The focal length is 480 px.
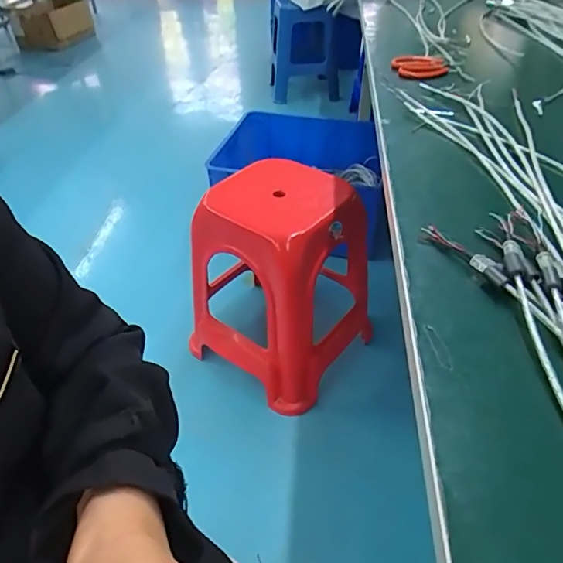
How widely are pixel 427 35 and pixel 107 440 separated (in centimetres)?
98.9

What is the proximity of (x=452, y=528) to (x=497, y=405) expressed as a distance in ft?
0.287

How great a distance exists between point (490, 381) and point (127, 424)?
22.3 cm

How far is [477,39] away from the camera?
985mm

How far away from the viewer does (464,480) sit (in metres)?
0.259

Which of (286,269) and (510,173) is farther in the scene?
(286,269)

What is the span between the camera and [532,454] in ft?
0.891

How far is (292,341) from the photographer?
1.100 m

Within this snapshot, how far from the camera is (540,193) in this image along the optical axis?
46.7 centimetres

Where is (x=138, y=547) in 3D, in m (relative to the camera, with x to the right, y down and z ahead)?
(-0.056, 0.103, 0.188)

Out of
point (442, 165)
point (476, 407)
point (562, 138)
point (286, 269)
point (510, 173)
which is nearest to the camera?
point (476, 407)

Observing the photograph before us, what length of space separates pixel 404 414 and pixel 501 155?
85.8cm

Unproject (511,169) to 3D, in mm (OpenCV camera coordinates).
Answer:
(245, -119, 515)

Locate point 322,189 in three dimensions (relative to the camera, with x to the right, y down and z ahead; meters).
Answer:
(0.093, -0.209, 1.091)

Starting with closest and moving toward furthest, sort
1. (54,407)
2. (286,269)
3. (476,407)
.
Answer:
(54,407), (476,407), (286,269)

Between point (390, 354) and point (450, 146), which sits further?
point (390, 354)

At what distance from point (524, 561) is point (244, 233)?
84.6cm

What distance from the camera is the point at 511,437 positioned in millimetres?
281

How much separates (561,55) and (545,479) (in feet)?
2.735

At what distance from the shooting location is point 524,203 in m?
0.469

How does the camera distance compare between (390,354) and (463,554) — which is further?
(390,354)

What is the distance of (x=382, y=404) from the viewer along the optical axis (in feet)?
4.198

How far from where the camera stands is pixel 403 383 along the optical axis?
129.5 cm
